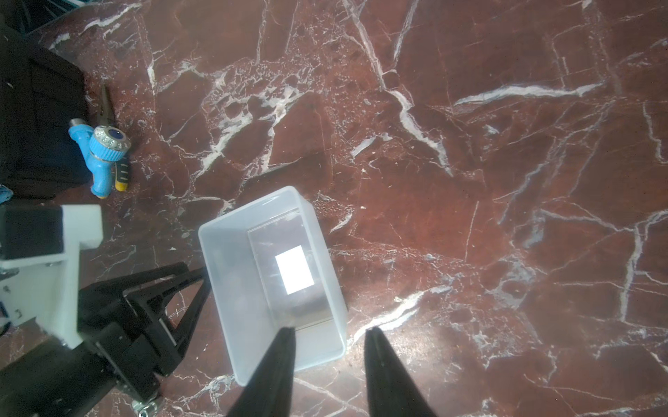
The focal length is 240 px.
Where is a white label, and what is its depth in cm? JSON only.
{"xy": [293, 267], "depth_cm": 28.3}
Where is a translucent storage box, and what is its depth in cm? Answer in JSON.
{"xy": [275, 283], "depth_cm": 28.6}
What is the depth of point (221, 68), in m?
0.327
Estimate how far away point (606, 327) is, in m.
0.215
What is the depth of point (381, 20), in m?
0.282
